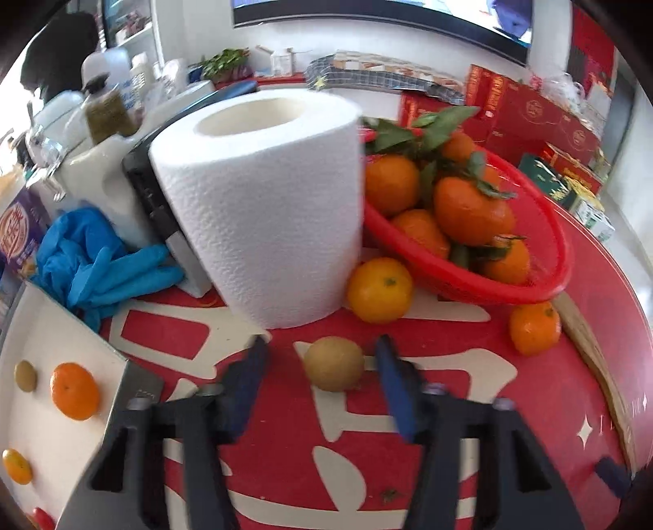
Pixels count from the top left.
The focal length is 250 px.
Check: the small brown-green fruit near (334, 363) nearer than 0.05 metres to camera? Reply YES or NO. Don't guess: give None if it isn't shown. NO
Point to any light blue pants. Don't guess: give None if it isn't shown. None
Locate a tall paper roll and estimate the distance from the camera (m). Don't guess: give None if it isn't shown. (261, 204), 0.07 metres
